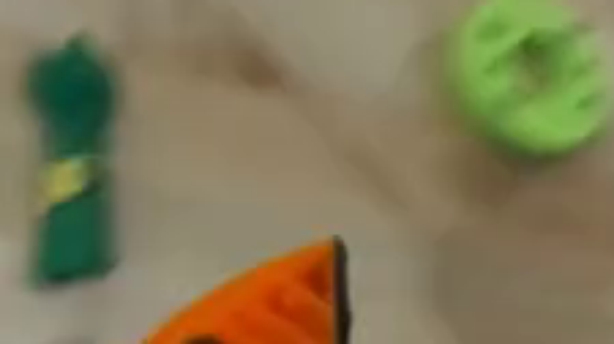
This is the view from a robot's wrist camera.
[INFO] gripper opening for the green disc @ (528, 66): 3.5 inches
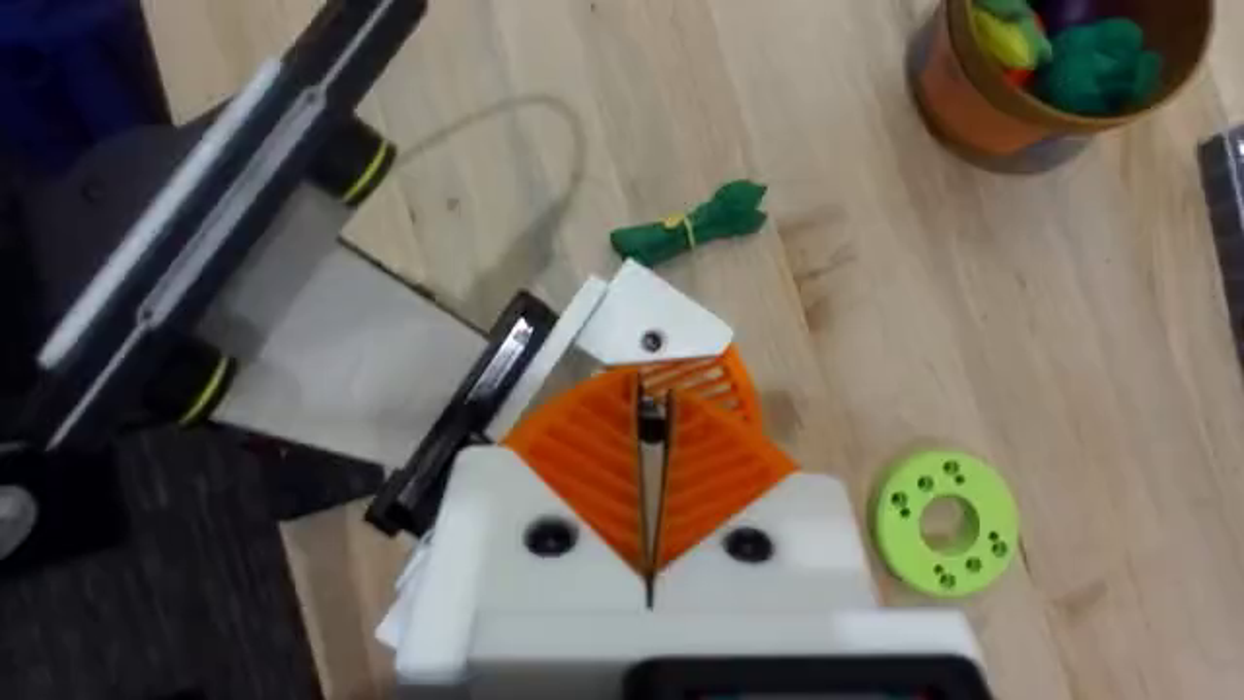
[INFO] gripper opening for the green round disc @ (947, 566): 3.5 inches
